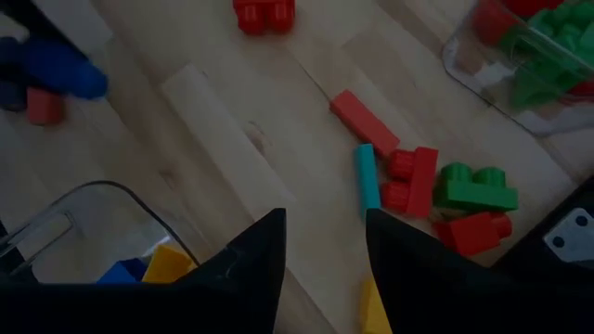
In the real world, the longest dimension of the red block at x=347, y=107 is about 78 mm.
Seen from the camera, the yellow block at x=374, y=318 lies at a depth of 251 mm.
The red block at x=347, y=107 measures 26 mm across.
